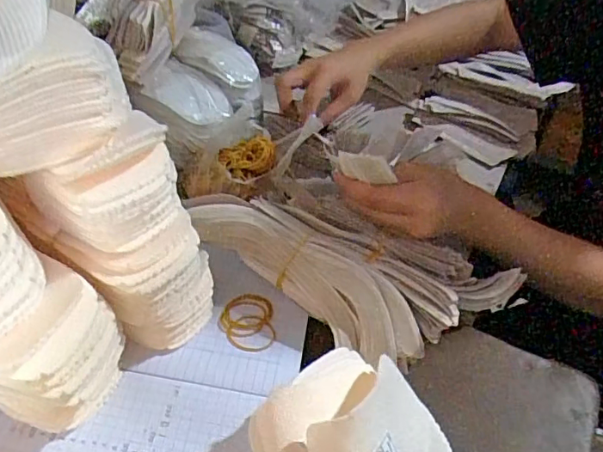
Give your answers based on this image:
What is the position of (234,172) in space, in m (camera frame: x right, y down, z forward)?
(-0.072, -0.058, 0.558)

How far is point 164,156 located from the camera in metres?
0.33

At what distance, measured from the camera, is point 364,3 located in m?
1.02

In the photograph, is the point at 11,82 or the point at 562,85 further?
the point at 562,85

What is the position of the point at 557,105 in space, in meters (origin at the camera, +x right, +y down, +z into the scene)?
(0.369, -0.175, 0.791)

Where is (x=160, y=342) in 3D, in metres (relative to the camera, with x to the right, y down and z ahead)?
(-0.116, 0.096, 0.424)

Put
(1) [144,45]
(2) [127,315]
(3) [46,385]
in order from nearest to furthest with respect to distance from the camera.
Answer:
(3) [46,385] < (2) [127,315] < (1) [144,45]

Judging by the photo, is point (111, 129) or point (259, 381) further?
point (259, 381)

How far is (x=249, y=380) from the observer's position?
423 mm

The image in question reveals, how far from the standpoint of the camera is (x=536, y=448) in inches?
16.47

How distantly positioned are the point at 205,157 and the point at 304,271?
0.22 m

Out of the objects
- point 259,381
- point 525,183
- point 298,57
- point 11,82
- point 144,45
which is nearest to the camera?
point 11,82

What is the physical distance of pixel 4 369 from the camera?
11.14 inches

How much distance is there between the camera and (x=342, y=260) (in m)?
0.46

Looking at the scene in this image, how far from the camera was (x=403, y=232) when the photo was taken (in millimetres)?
493

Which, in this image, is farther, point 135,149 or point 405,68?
point 405,68

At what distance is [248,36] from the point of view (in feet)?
2.75

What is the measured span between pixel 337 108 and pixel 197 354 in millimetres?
368

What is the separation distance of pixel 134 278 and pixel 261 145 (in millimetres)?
268

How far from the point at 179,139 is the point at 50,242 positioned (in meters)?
0.26

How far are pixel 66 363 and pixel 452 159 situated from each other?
42.0 centimetres

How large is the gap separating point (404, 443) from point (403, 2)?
3.057ft

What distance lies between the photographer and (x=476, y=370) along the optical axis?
18.10 inches
